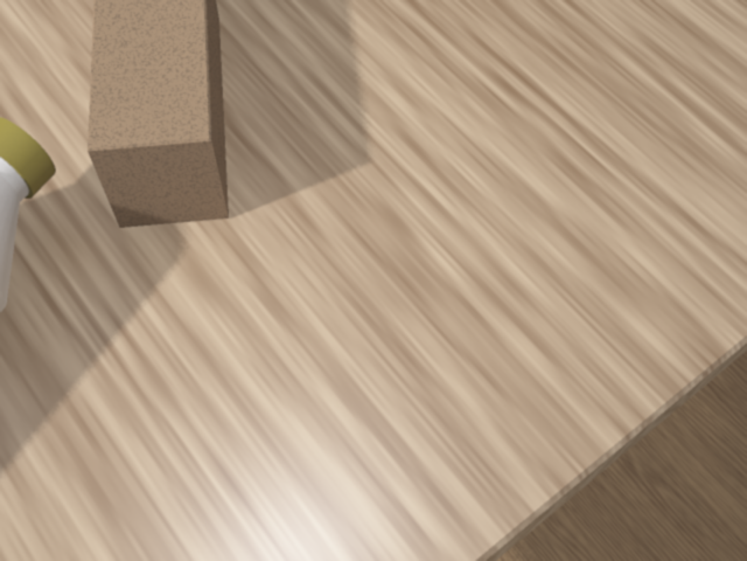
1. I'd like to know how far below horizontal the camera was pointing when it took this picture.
About 61°
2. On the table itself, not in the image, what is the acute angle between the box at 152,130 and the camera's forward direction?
About 8°
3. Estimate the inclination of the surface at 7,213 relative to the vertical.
About 10°
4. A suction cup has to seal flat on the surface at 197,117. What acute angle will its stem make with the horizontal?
About 90°
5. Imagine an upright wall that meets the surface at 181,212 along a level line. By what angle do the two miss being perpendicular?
About 90°
